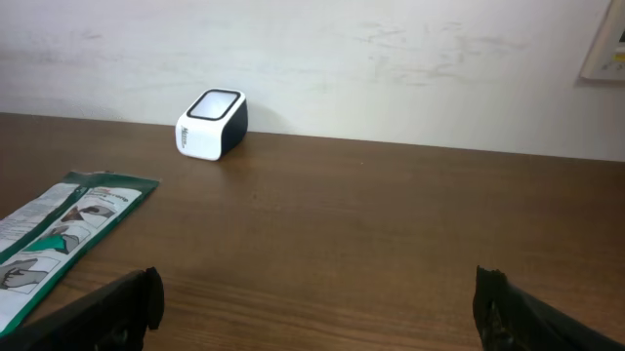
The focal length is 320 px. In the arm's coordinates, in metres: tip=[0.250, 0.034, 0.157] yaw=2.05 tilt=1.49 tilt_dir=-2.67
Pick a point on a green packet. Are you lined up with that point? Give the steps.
Green packet: at (60, 224)
Going straight down, the gripper lands: below the image
Offset right in the image ≈ -0.282 m
Offset up in the image ≈ 0.213 m
Image right, in the arm's axes = (cos(yaw), sin(yaw)) = (cos(2.05), sin(2.05)) = (-0.461, 0.887)
Image up, in the arm's axes = (-sin(yaw), cos(yaw)) = (-0.887, -0.461)
Move = offset right × image right + offset up × image up = -0.282 × (-0.461, 0.887) + 0.213 × (-0.887, -0.461) = (-0.059, -0.348) m
Goal = tip + move = (0.250, 0.034) + (-0.059, -0.348) = (0.191, -0.314) m
Length of the move = √((-0.059)² + (-0.348)²) = 0.353 m
Lined up (within 0.02 m)? 0.353 ≥ 0.02, so no
